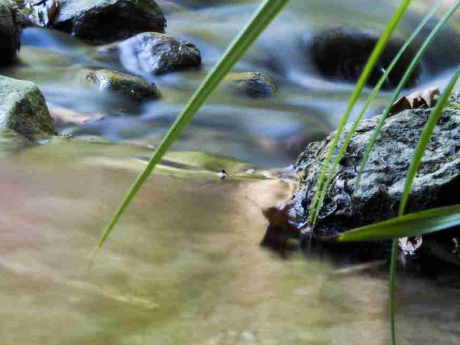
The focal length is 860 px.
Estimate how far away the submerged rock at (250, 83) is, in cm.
424.6
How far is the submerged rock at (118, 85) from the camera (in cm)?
395.5
